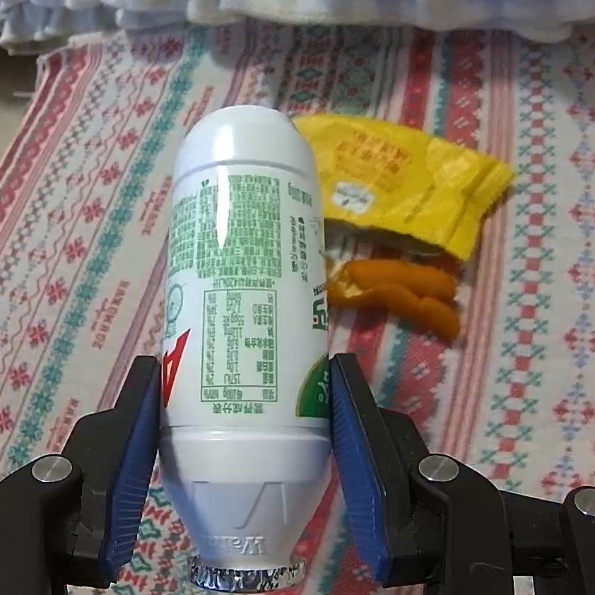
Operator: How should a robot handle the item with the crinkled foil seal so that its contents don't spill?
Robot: Grip it gently without squeezing hard.
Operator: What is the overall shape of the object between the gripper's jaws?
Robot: It is roughly cylindrical, narrowing toward the foil-covered end.
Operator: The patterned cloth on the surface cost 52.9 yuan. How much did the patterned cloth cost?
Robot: The patterned cloth cost 52.9 yuan.
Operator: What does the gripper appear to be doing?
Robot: Grasping a bottle.
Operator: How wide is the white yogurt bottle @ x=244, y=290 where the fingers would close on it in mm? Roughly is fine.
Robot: 37
